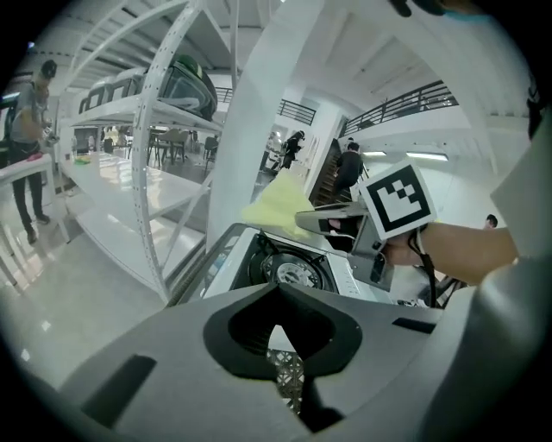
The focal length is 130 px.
Next, the distance between the cloth at pixel (279, 208) and the stove at pixel (288, 269). A rough figure will do.
=> 138 mm
Which is nearest the camera out of the cloth at pixel (279, 208) and pixel (308, 166)?
=> the cloth at pixel (279, 208)
Next, the distance between pixel (276, 204) and pixel (347, 308). A rough figure will do.
=> 192 mm
Camera-to-stove at pixel (288, 269) range? A rough figure will do.
=> 271 mm
How far does pixel (347, 308) lie from the point of view of this shot? A rough figure will do.
=> 61 mm
How far off is pixel (234, 160) from whoever took this picture? A rough figure will do.
=> 668 mm
Estimate the camera's range to pixel (276, 204). A rough figure will do.
=> 232 mm
